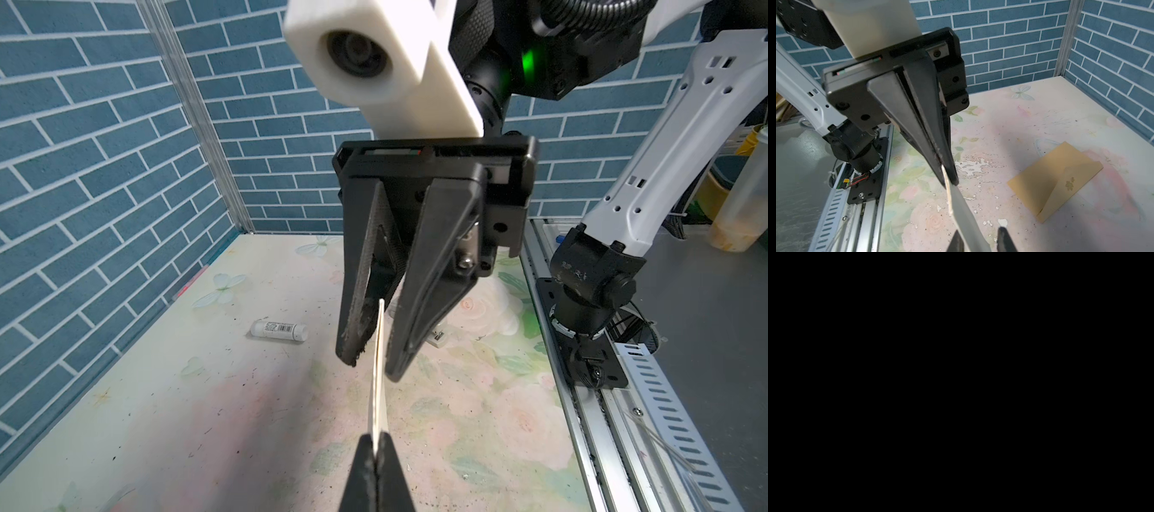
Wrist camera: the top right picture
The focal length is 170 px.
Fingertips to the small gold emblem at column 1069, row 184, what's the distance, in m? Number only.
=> 0.379
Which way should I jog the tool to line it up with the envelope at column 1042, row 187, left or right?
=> right
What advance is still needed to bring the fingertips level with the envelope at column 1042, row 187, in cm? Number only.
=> 25.0
